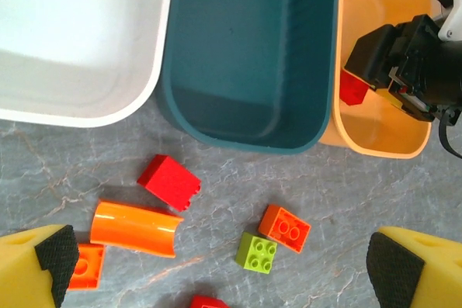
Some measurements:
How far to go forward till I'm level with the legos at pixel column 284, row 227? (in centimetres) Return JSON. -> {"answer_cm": 17.1}
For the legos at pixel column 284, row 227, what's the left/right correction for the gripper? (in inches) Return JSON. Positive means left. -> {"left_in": -2.6}
